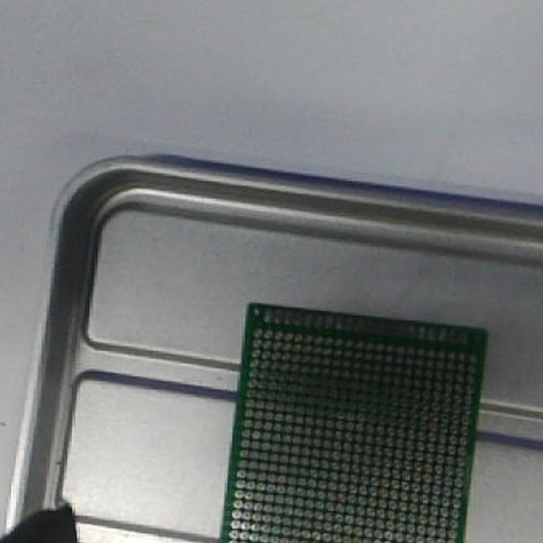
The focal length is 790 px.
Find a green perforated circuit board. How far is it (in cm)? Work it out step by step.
Pixel: (341, 537)
Edges: (230, 465), (467, 492)
Apparent size = sqrt((467 - 230)^2 + (492 - 465)^2) = 239 px
Actual size: about 5.9 cm
Distance = focal length * actual size / apparent size = 790 * 5.9 / 239 = 19.5 cm
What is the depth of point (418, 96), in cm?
20.0
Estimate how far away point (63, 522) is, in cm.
10.8
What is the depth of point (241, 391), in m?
0.199
